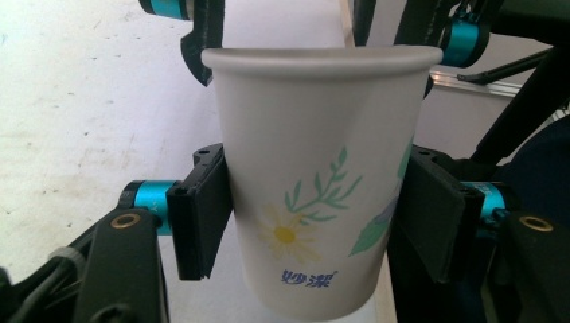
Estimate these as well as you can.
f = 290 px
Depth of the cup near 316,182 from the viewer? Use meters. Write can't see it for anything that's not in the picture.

0.069

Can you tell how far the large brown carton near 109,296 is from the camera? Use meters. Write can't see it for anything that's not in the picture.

can't see it

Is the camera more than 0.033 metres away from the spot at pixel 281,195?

yes

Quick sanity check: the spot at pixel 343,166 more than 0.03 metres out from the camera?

yes

